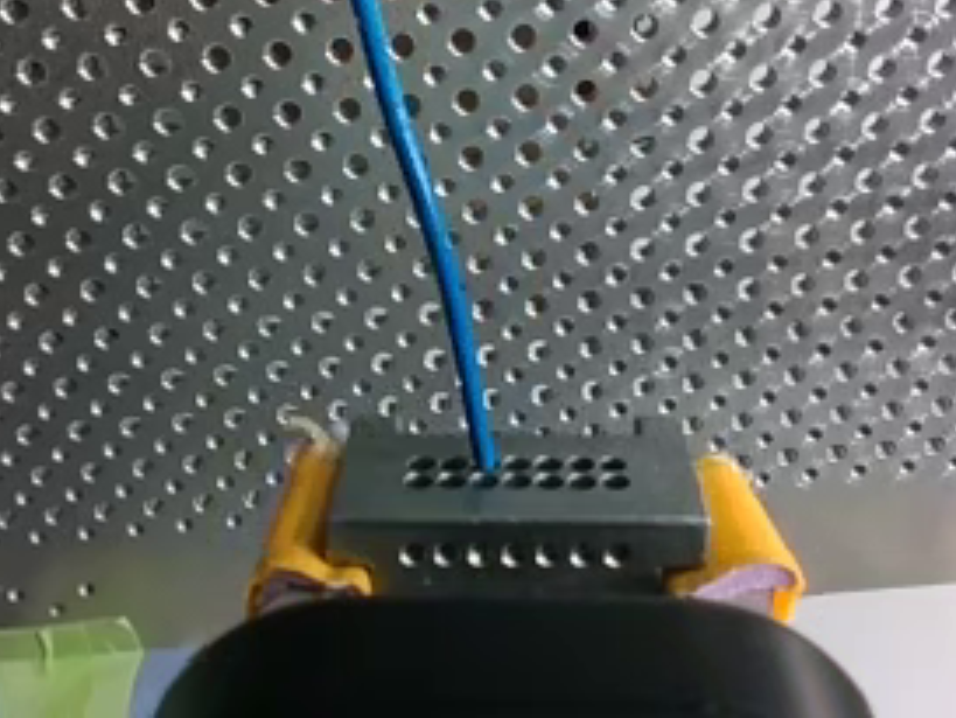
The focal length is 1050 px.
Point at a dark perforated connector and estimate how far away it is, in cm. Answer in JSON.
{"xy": [520, 478], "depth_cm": 11.8}
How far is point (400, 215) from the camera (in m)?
0.374
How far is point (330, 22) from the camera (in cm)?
34.1
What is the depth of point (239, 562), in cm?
44.8
